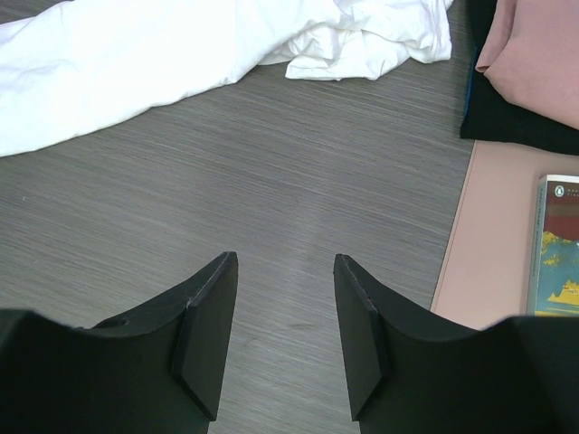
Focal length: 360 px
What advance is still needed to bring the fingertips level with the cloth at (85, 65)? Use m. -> 0.296 m
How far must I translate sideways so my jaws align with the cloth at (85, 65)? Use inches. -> left: 8.9 in
